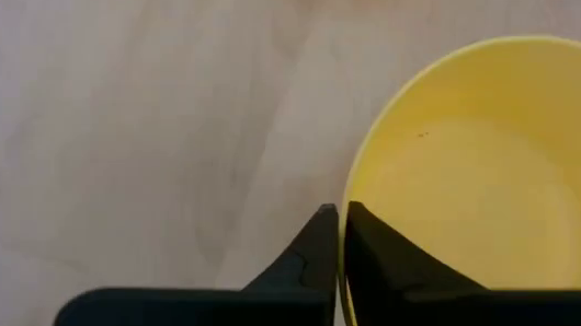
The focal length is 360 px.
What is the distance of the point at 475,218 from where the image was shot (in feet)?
0.436

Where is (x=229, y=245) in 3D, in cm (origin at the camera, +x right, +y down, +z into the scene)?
(-2.3, 3.2, 13.9)

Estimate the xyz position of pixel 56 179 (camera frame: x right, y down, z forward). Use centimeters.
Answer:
(-9.4, 0.7, 14.5)

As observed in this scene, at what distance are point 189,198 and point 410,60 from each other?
107mm

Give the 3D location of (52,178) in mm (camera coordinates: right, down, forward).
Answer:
(-96, 6, 145)

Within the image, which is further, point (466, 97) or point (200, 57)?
point (200, 57)

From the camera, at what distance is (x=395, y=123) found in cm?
12.3

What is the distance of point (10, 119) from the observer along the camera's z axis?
5.88 inches

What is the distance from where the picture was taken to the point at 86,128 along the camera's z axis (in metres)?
0.148

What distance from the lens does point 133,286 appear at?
0.138 meters

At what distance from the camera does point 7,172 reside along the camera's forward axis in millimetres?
146

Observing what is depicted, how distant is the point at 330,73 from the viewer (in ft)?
0.484

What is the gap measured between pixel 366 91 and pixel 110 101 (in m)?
0.107

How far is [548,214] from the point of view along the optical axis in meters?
0.132

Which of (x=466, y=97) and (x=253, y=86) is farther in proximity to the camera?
(x=253, y=86)

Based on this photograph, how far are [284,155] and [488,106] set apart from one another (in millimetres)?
78

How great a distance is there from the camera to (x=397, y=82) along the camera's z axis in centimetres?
14.6

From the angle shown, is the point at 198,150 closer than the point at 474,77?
No

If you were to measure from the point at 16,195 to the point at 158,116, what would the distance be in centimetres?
6.4

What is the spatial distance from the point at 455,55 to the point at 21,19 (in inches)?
7.00
